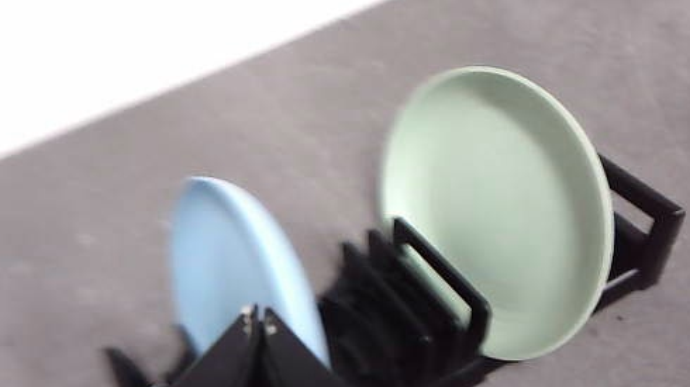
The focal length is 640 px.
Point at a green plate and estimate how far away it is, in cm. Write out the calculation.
Pixel: (493, 170)
Edge pixels: (418, 88), (589, 316)
Apparent span = sqrt((589 - 418)^2 + (316 - 88)^2) = 285 px
Physical span: about 19.6 cm
Depth = focal length * physical span / apparent span = 640 * 19.6 / 285 = 44.0 cm
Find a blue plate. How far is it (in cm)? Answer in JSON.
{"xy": [237, 262], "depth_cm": 43.2}
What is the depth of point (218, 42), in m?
0.80
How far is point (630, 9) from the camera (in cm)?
77.1
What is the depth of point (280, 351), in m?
0.11
